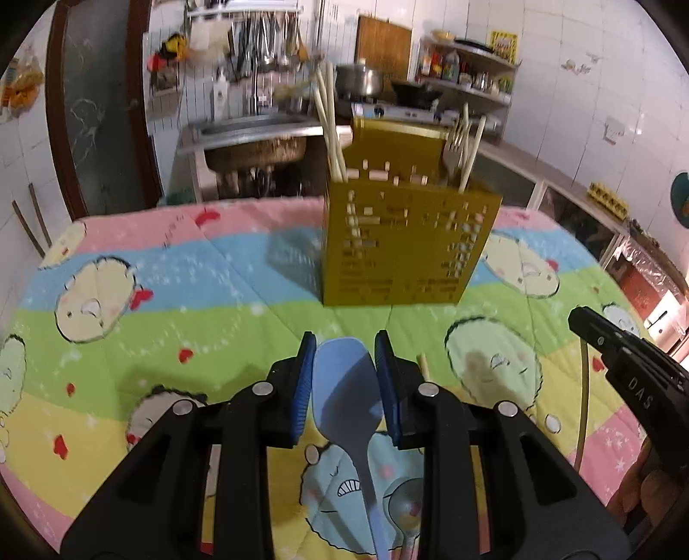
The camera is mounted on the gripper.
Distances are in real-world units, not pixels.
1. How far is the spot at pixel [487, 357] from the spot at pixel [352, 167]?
Around 227 mm.
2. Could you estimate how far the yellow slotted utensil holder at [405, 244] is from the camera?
I'd say 222 mm.
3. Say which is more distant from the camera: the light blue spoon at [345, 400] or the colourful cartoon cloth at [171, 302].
That would be the colourful cartoon cloth.
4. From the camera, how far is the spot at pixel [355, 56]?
Close to 1233 mm.
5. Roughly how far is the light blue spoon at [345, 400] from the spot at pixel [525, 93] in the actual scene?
About 2241 mm, straight-line.
